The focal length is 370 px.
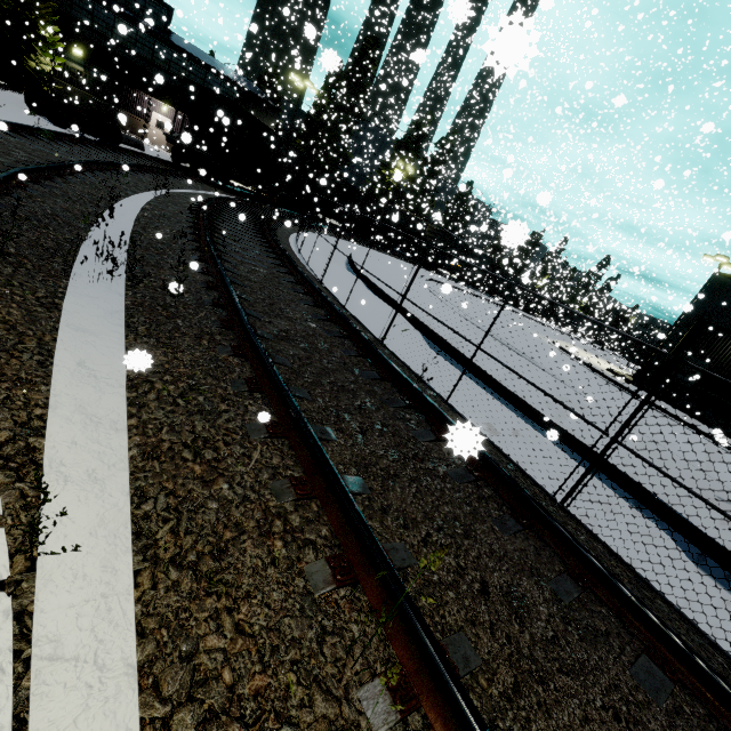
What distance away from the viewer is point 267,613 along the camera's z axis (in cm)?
183

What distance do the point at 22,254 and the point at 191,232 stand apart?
440cm

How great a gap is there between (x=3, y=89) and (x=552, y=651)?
29.4 m

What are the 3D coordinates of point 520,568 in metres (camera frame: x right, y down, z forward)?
(1.24, 1.62, 2.92)

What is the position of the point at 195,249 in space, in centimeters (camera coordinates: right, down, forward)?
(-327, -223, 704)

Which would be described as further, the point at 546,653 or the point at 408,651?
the point at 546,653

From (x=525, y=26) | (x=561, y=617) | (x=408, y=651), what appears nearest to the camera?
(x=525, y=26)

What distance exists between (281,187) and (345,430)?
2827 cm

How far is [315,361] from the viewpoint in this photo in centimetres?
484

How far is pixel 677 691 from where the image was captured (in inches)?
97.6

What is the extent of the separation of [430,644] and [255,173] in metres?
26.9

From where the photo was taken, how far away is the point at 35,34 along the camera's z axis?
74.5ft

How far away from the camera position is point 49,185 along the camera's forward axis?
670 cm

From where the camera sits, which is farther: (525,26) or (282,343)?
(282,343)

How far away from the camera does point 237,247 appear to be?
9094 millimetres

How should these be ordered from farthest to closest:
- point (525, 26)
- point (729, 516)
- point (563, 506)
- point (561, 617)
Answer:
point (563, 506) → point (729, 516) → point (561, 617) → point (525, 26)

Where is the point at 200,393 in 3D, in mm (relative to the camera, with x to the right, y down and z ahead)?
(-1443, 245, 3195)

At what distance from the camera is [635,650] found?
265 centimetres

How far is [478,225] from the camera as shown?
68062 millimetres

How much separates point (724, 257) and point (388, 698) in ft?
112

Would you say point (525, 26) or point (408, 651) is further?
point (408, 651)

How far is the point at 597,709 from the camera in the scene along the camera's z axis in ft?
6.93

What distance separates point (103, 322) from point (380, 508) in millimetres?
3297
